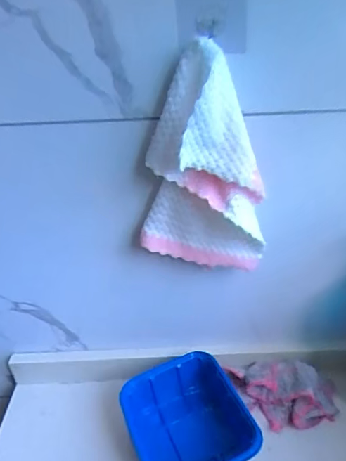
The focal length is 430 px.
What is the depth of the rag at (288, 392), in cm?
52.9
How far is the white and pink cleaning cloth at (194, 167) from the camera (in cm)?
39.5
